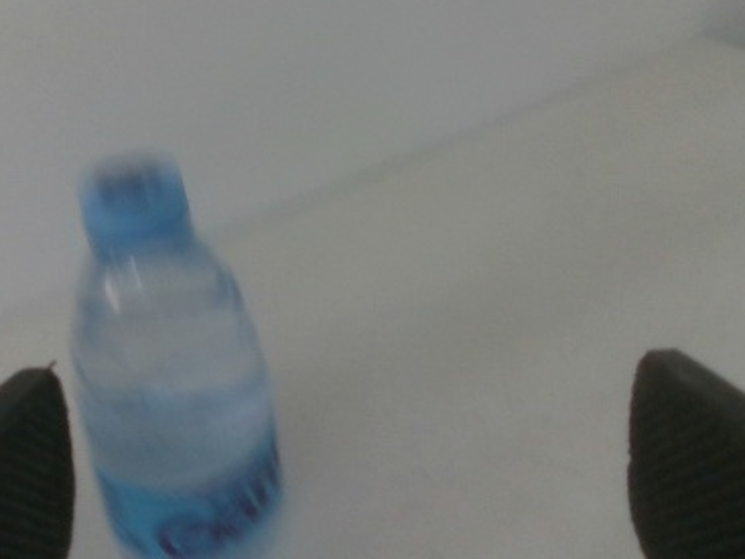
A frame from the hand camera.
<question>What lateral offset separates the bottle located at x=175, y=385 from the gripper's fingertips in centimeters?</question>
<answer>Should be 4.9 cm to the left.</answer>
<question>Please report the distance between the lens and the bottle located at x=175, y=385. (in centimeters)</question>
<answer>Estimated at 29.1 cm.</answer>
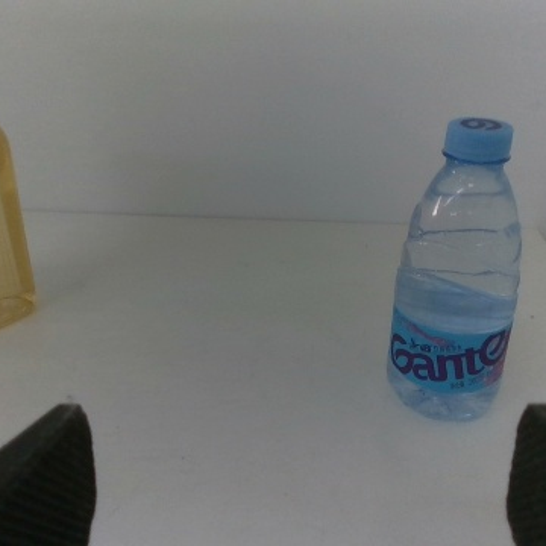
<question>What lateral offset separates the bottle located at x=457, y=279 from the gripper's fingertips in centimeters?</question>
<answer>Should be 9.1 cm to the right.</answer>
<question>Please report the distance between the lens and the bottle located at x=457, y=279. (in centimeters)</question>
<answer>Estimated at 35.1 cm.</answer>
